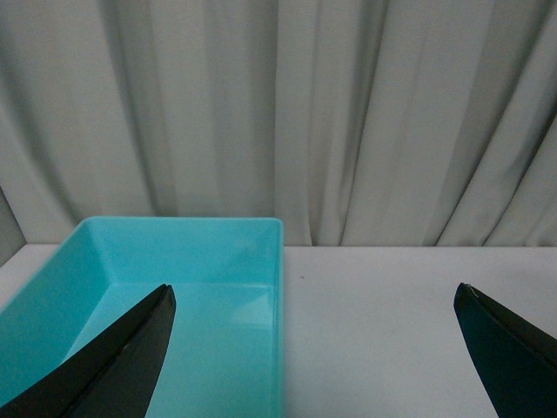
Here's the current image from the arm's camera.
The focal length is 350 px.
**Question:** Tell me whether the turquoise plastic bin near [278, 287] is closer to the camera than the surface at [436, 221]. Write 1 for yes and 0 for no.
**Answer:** 1

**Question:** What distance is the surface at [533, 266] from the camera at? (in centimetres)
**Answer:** About 51.5 centimetres.

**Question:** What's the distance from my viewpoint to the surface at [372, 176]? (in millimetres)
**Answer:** Roughly 470 millimetres.

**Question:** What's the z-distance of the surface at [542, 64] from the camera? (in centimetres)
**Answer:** It's about 38.4 centimetres away.

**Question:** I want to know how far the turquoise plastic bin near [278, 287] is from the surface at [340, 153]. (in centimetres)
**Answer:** The distance is about 21.1 centimetres.

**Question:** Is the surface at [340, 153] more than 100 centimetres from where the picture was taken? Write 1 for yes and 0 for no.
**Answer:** 0

